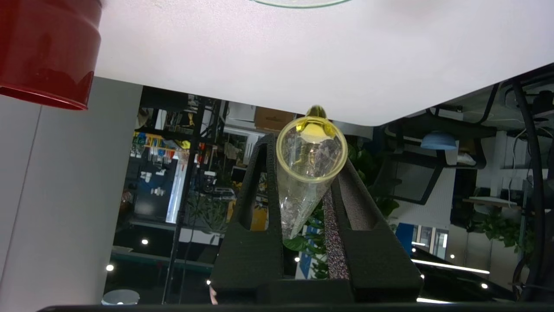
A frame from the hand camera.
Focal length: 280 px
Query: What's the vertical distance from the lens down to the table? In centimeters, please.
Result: The camera is 11.5 centimetres above the table.
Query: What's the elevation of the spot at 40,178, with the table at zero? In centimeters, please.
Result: The spot at 40,178 is 20.6 centimetres above the table.
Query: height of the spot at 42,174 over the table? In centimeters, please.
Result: Measured up from the table, the spot at 42,174 is at 19.8 centimetres.
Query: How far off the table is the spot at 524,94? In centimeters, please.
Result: Measured up from the table, the spot at 524,94 is at 0.0 centimetres.
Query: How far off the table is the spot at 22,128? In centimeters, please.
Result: The spot at 22,128 is 11.9 centimetres above the table.
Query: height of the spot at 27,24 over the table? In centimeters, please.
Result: Measured up from the table, the spot at 27,24 is at 4.8 centimetres.
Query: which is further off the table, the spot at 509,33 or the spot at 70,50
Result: The one that's higher is the spot at 70,50.
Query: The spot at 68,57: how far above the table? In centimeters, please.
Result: The spot at 68,57 is 5.9 centimetres above the table.
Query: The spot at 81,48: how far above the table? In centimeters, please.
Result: The spot at 81,48 is 4.8 centimetres above the table.
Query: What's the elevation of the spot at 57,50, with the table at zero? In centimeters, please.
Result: The spot at 57,50 is 5.8 centimetres above the table.
